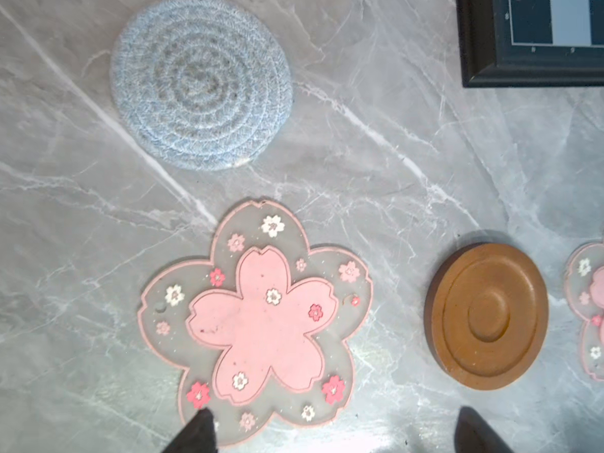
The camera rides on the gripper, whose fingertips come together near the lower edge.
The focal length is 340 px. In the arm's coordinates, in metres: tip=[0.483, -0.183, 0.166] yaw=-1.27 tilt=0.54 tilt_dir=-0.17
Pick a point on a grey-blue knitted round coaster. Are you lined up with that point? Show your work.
Grey-blue knitted round coaster: at (201, 74)
Going straight down, the gripper lands at: (276, 315)
Error right in the picture ~ -0.048 m
Error up in the picture ~ 0.147 m
Picture right, in the arm's axes = (cos(yaw), sin(yaw)) = (cos(-1.27), sin(-1.27)) = (0.296, -0.955)
Picture up, in the arm's axes = (-sin(yaw), cos(yaw)) = (0.955, 0.296)
Move = error right * picture right + error up * picture up = -0.048 * (0.296, -0.955) + 0.147 * (0.955, 0.296) = (0.126, 0.089) m
New position = tip + move = (0.483, -0.183) + (0.126, 0.089) = (0.609, -0.094) m
Length of the move = sqrt(0.126**2 + 0.089**2) = 0.154 m
Lined up (within 0.02 m)? 0.154 >= 0.02, so no
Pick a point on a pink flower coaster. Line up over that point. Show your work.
Pink flower coaster: at (252, 316)
Going straight down, the gripper lands at: (276, 315)
Error right in the picture ~ -0.017 m
Error up in the picture ~ 0.000 m
Picture right, in the arm's axes = (cos(yaw), sin(yaw)) = (cos(-1.27), sin(-1.27)) = (0.296, -0.955)
Picture up, in the arm's axes = (-sin(yaw), cos(yaw)) = (0.955, 0.296)
Move = error right * picture right + error up * picture up = -0.017 * (0.296, -0.955) + 0.000 * (0.955, 0.296) = (-0.005, 0.016) m
New position = tip + move = (0.483, -0.183) + (-0.005, 0.016) = (0.478, -0.167) m
Length of the move = sqrt((-0.005)**2 + 0.016**2) = 0.017 m
Lined up before the move (within 0.02 m)? 0.017 < 0.02, so yes
